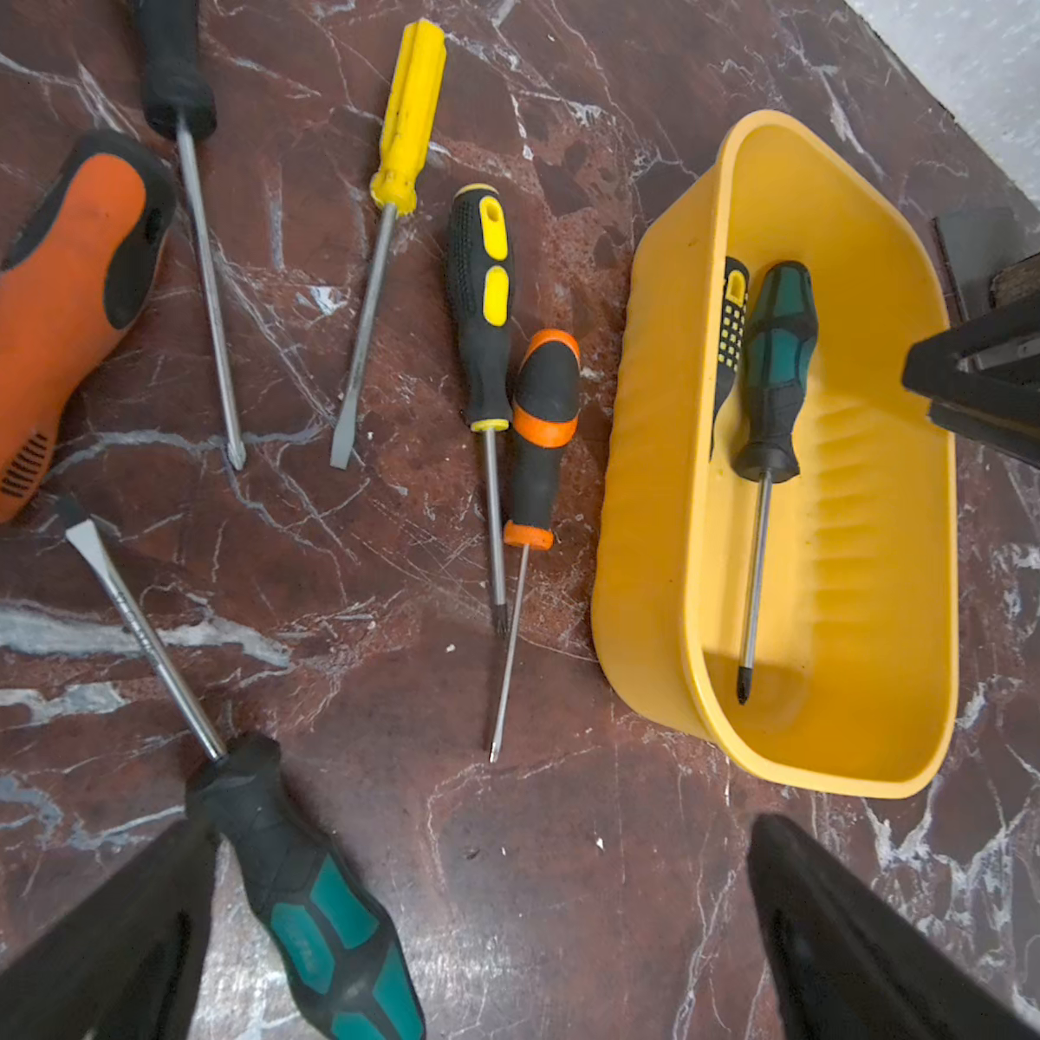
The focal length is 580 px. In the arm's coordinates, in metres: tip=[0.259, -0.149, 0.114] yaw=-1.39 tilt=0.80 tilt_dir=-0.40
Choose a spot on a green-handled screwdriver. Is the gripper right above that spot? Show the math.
Green-handled screwdriver: pixel (311, 891)
Spot straight below the gripper: (316, 741)
Error right in the picture ≈ -0.007 m
Error up in the picture ≈ -0.030 m
Picture right, in the arm's axes = (cos(yaw), sin(yaw)) = (cos(-1.39), sin(-1.39)) = (0.180, -0.984)
Picture up, in the arm's axes = (-sin(yaw), cos(yaw)) = (0.984, 0.180)
Move = error right × picture right + error up × picture up = -0.007 × (0.180, -0.984) + (-0.030) × (0.984, 0.180) = (-0.031, 0.001) m
New position = tip + move = (0.259, -0.149) + (-0.031, 0.001) = (0.228, -0.148) m
Distance to move = √((-0.031)² + 0.001²) = 0.031 m
Lined up (within 0.02 m)? 0.031 ≥ 0.02, so no
